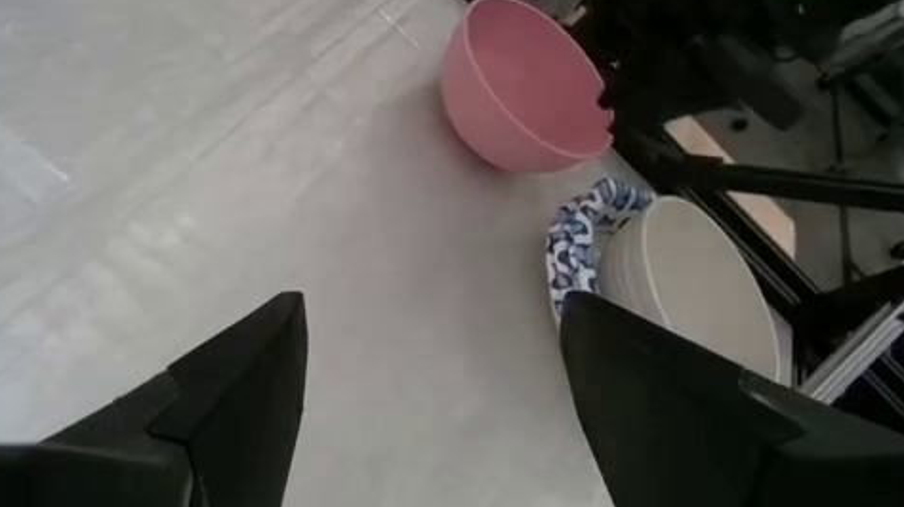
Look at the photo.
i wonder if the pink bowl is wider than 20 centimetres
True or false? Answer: false
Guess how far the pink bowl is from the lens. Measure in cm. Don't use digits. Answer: fifty-two centimetres
